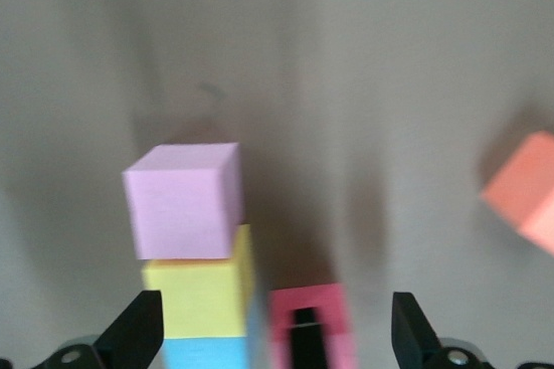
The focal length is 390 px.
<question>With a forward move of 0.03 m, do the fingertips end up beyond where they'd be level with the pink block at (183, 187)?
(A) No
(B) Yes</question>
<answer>A</answer>
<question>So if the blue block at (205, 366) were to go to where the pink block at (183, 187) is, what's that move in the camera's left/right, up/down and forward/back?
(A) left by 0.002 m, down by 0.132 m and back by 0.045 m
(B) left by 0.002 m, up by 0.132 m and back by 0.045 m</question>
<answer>B</answer>
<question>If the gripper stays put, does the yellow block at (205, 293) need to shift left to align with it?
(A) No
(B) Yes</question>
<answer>A</answer>
